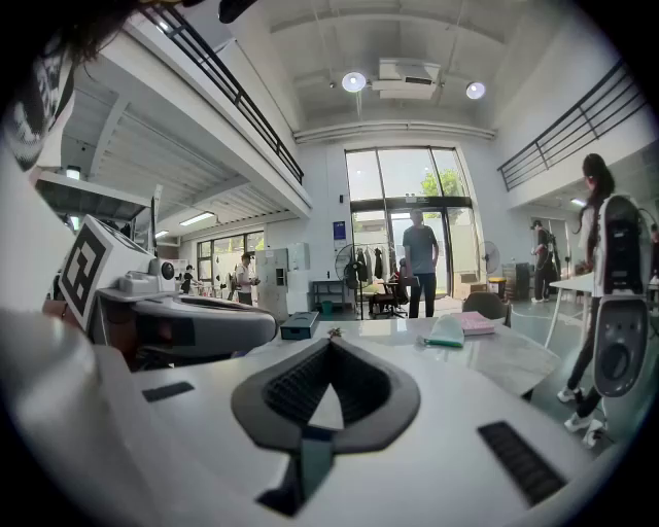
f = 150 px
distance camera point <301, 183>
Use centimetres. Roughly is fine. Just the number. 391
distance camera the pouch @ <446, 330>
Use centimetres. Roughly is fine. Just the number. 54
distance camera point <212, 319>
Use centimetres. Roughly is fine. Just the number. 8
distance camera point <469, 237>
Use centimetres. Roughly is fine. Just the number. 327
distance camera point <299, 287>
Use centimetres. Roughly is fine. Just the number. 334
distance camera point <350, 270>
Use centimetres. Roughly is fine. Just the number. 341
